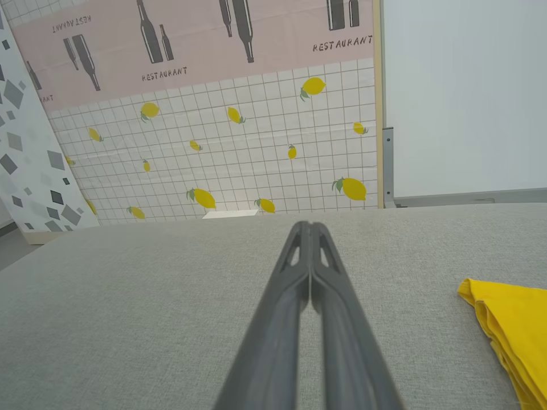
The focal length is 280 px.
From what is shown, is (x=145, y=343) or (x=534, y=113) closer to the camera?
(x=145, y=343)

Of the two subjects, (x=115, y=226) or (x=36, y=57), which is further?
(x=36, y=57)

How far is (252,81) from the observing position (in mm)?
895

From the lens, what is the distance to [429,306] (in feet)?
0.848

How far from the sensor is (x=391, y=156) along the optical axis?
2.991 feet

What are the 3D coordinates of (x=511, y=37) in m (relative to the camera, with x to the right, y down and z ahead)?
(0.712, -0.503, 0.750)

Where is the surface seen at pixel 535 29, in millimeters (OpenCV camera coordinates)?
(773, -521, 728)

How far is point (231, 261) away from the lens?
400 mm

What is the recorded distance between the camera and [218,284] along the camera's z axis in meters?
0.359

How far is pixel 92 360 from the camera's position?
293 mm

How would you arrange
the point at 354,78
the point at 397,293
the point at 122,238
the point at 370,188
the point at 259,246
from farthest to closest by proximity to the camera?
the point at 370,188
the point at 354,78
the point at 122,238
the point at 259,246
the point at 397,293

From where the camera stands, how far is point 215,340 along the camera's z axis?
0.924 feet

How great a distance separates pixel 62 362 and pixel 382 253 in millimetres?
373

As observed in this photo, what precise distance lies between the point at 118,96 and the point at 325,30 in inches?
29.26

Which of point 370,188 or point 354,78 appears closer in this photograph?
point 354,78

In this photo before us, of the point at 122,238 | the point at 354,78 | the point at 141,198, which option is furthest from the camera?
the point at 141,198

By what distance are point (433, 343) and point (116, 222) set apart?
1352mm

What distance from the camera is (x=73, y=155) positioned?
119.1 cm

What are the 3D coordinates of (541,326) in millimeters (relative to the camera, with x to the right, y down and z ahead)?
(204, 93, 191)

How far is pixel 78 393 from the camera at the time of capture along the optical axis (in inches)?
10.43

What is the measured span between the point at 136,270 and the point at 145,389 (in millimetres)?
206

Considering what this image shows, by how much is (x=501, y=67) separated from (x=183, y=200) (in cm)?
119.7

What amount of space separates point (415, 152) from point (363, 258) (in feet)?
2.544
